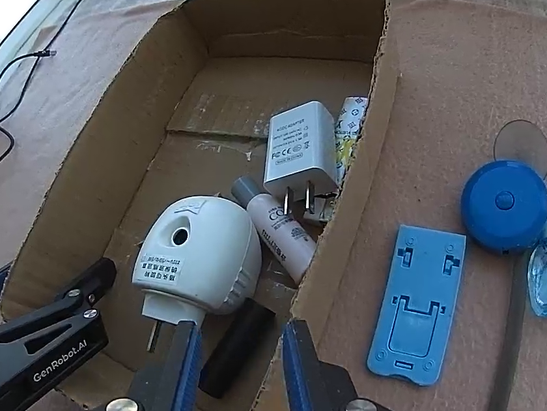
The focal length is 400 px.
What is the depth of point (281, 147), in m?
0.21
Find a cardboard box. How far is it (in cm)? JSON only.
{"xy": [83, 181], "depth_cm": 24.5}
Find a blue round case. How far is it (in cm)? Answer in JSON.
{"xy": [503, 203], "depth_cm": 16.9}
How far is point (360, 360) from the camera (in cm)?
18.3
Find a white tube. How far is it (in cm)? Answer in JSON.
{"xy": [282, 233], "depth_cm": 19.9}
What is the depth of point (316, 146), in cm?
19.5
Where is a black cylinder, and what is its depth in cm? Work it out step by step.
Pixel: (239, 350)
Edges: (207, 395), (264, 306)
Apparent span = sqrt((264 - 207)^2 + (395 - 306)^2) = 106 px
Physical span ≈ 5.3 cm
Distance from the camera = focal length * physical span / apparent span = 400 * 5.3 / 106 = 20.0 cm
